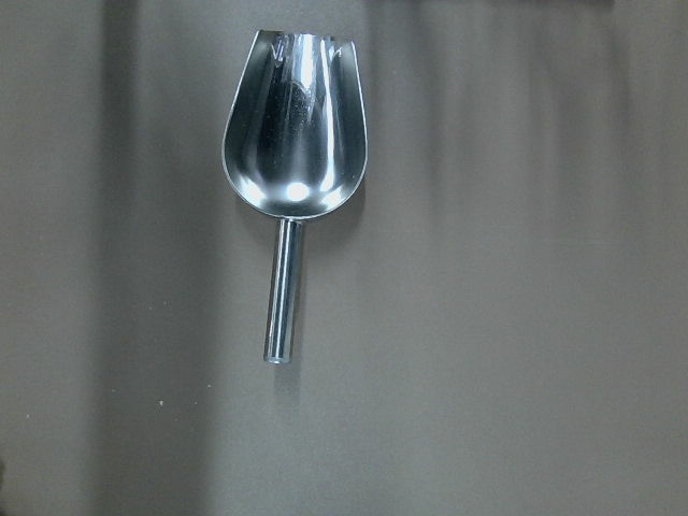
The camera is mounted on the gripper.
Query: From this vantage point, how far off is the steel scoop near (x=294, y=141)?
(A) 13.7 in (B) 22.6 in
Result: (A)
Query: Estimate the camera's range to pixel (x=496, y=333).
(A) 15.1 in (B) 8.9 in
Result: (A)
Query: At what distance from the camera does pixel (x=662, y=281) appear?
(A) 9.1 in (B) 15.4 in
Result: (B)
